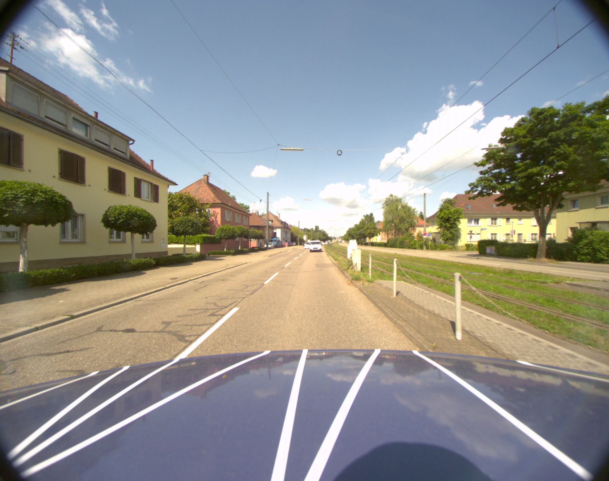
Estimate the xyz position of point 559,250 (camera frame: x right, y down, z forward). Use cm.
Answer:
(2119, 60, 1789)

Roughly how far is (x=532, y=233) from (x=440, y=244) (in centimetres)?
1410

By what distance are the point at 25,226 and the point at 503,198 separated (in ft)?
105

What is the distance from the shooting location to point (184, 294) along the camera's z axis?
727 centimetres

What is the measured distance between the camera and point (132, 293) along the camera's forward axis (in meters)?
7.20

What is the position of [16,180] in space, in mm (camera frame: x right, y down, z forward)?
(-12167, -2624, 8983)

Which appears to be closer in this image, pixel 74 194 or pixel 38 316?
pixel 38 316

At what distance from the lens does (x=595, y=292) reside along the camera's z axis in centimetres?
678

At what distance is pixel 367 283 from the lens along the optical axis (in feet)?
23.8

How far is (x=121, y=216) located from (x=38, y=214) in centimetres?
393

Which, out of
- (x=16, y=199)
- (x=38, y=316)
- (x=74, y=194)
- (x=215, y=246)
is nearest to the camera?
(x=38, y=316)

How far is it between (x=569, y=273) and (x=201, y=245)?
29273 mm

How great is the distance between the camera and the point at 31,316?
499 centimetres

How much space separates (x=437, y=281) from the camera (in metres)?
9.49

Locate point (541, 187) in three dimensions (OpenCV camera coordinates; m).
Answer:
(17.34, -4.06, 15.69)

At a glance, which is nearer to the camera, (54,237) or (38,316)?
(38,316)

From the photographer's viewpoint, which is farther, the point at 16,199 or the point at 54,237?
the point at 54,237

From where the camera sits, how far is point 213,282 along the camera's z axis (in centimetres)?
930

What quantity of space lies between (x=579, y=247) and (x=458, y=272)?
1293cm

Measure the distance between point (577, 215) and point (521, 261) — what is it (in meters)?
9.42

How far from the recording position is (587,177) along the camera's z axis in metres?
14.0

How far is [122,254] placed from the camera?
46.0ft

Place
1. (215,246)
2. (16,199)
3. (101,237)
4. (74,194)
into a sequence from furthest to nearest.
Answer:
(215,246) → (101,237) → (74,194) → (16,199)
